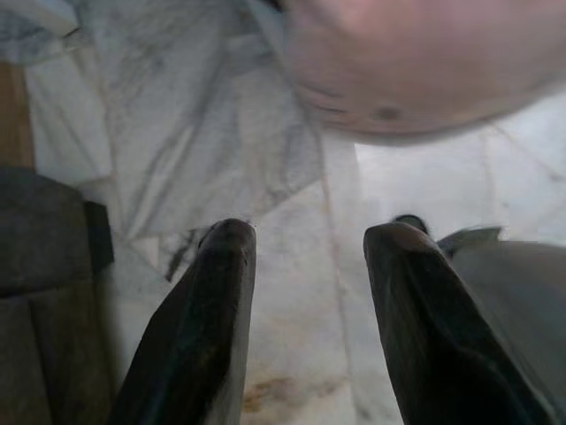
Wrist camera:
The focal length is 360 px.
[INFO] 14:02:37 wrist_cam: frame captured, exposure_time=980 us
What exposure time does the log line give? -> The log line gives an exposure time of 980 us.
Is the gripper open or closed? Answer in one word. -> Open
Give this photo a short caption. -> Gripper above a marble floor
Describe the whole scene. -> Two dark gripper fingers reach into view over a pale marble floor with grey veins and some brownish staining. A blurry, rounded pink object is at the top right, and something dark grey that looks like furniture is along the left edge. A pale grey object is partly visible at the lower right.
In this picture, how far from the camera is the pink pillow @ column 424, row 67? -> 0.370 meters.
